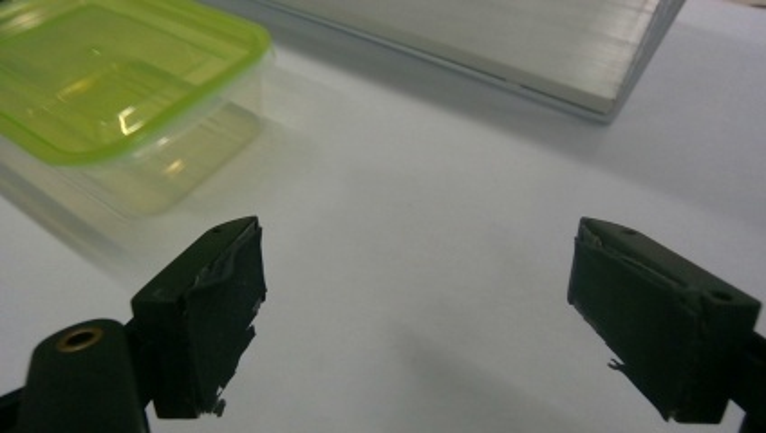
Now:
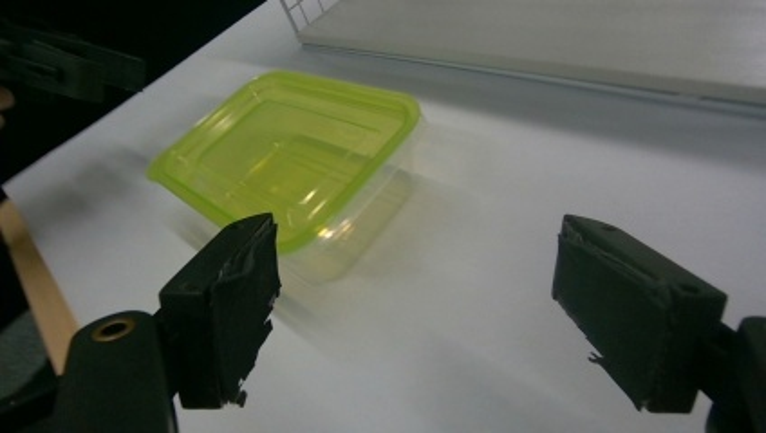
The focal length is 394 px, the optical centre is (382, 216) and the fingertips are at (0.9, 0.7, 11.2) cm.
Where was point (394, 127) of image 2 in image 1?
[239, 55]
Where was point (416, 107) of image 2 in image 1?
[266, 39]
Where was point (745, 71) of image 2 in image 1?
[570, 73]
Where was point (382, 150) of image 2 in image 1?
[217, 71]
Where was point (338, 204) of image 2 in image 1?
[155, 124]
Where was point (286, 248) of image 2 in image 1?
[78, 159]
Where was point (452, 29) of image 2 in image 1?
out of view
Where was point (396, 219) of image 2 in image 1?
[236, 158]
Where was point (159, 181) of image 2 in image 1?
out of view
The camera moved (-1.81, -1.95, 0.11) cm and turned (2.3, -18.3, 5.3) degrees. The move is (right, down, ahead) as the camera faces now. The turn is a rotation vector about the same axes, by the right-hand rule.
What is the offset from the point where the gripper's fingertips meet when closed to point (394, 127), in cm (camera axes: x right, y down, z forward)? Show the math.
Same point in image 1: (239, 55)
Lens distortion: small
Corrected for the turn = (239, 55) rotated by (-2.3, 18.3, -5.3) degrees = (359, 90)
Disparity in y = 90 - 127 = -37 px
Pixels from centre = 90 - 216 = -126 px
Depth = (focal length * move down - pixels from centre * move ahead) / disparity = (394 * (-1.95) - (-126) * 0.11) / (-37) = (-768.3 - (-13.86)) / (-37) = -754.44 / (-37) = 20.4 cm
Right of the camera = (x - centre x) * depth / focal length = (394 - 382) * 20.4 / 394 = 0.6 cm
Down from the camera = (y - centre y) * depth / focal length = (127 - 216) * 20.4 / 394 = -4.6 cm
Offset = (right, down, depth) - fingertips = (0.6, -4.6, 20.4) - (0.9, 0.7, 11.2) = (-0.3, -5.3, 9.2) cm
Is that point where the fingertips would close? no
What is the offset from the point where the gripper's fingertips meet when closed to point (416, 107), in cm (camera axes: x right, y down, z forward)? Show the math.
Same point in image 1: (266, 39)
Lens distortion: small
Corrected for the turn = (266, 39) rotated by (-2.3, 18.3, -5.3) degrees = (382, 70)
Disparity in y = 70 - 107 = -37 px
Pixels from centre = 70 - 216 = -146 px
Depth = (focal length * move down - pixels from centre * move ahead) / disparity = (394 * (-1.95) - (-146) * 0.11) / (-37) = (-768.3 - (-16.06)) / (-37) = -752.24 / (-37) = 20.3 cm
Right of the camera = (x - centre x) * depth / focal length = (416 - 382) * 20.3 / 394 = 1.8 cm
Down from the camera = (y - centre y) * depth / focal length = (107 - 216) * 20.3 / 394 = -5.6 cm
Offset = (right, down, depth) - fingertips = (1.8, -5.6, 20.3) - (0.9, 0.7, 11.2) = (0.9, -6.3, 9.1) cm
Is that point where the fingertips would close? no
